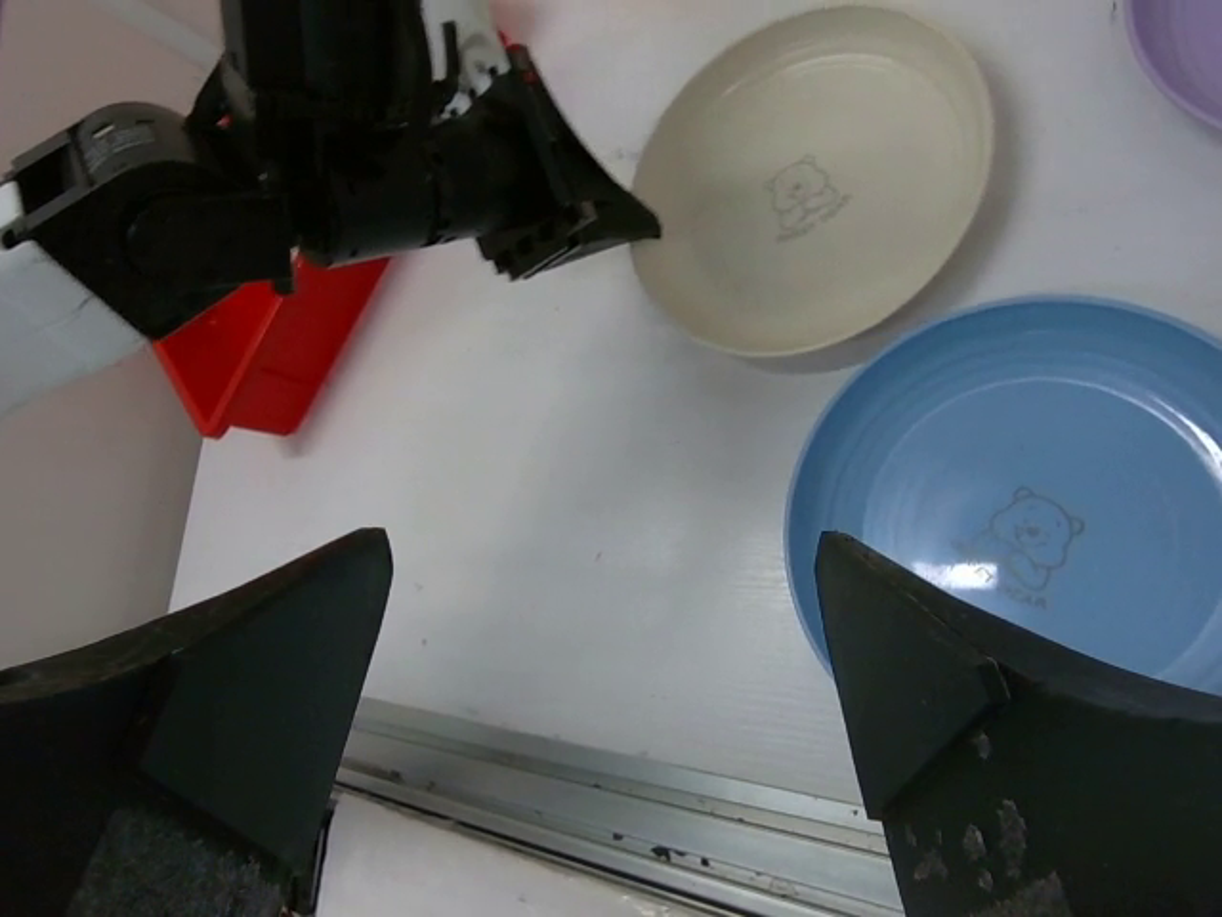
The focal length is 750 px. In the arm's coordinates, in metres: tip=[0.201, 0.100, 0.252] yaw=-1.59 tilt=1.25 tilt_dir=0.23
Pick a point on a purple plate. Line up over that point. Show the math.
Purple plate: at (1177, 33)
Spot straight below the gripper: (938, 621)
Gap right in the picture ≈ 0.129 m
Gap up in the picture ≈ 0.247 m
Picture right, in the arm's axes = (cos(yaw), sin(yaw)) = (cos(-1.59), sin(-1.59)) = (-0.019, -1.000)
Picture up, in the arm's axes = (-sin(yaw), cos(yaw)) = (1.000, -0.019)
Move = gap right × picture right + gap up × picture up = 0.129 × (-0.019, -1.000) + 0.247 × (1.000, -0.019) = (0.245, -0.134) m
Target = tip + move = (0.201, 0.100) + (0.245, -0.134) = (0.446, -0.034) m
Distance to move = √(0.245² + (-0.134)²) = 0.279 m
Lined up before the move (within 0.02 m)? 0.279 ≥ 0.02, so no
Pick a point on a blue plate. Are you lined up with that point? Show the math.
Blue plate: at (1024, 453)
Spot straight below the gripper: (938, 621)
Gap right in the picture ≈ 0.045 m
Gap up in the picture ≈ 0.069 m
Picture right, in the arm's axes = (cos(yaw), sin(yaw)) = (cos(-1.59), sin(-1.59)) = (-0.019, -1.000)
Picture up, in the arm's axes = (-sin(yaw), cos(yaw)) = (1.000, -0.019)
Move = gap right × picture right + gap up × picture up = 0.045 × (-0.019, -1.000) + 0.069 × (1.000, -0.019) = (0.068, -0.046) m
Target = tip + move = (0.201, 0.100) + (0.068, -0.046) = (0.269, 0.054) m
Distance to move = √(0.068² + (-0.046)²) = 0.082 m
Lined up (within 0.02 m)? 0.082 ≥ 0.02, so no
